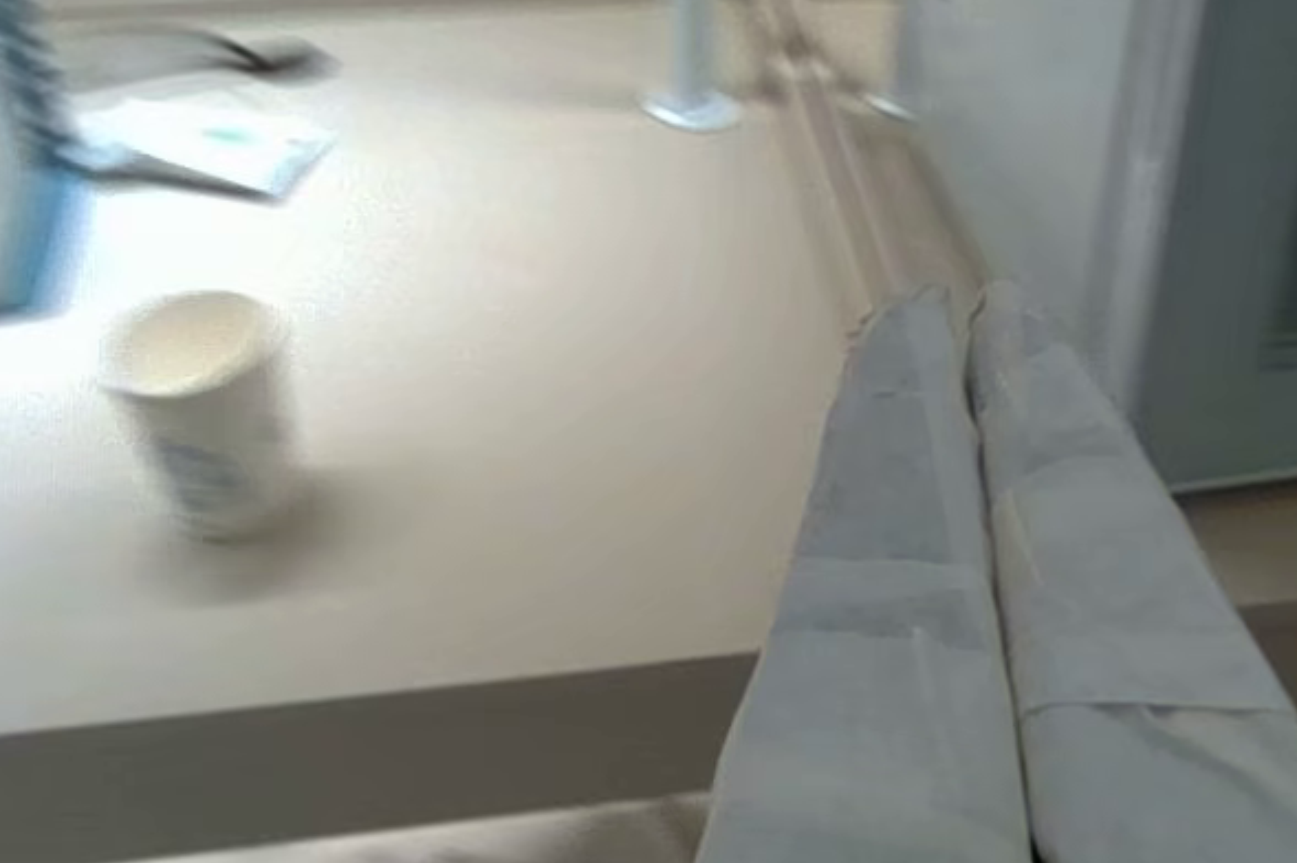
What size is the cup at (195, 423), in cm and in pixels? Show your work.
Physical size: about 10.6 cm
Edges: (188, 294), (202, 538)
Apparent size = sqrt((202 - 188)^2 + (538 - 294)^2) = 244 px
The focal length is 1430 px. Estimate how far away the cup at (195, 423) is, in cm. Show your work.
Depth = focal length * physical size / apparent size = 1430 * 10.6 / 244 = 62.1 cm
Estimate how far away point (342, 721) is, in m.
0.57
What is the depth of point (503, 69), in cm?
101.9
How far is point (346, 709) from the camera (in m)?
0.57
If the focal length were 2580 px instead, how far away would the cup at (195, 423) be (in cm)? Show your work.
Depth = focal length * physical size / apparent size = 2580 * 10.6 / 244 = 112.1 cm
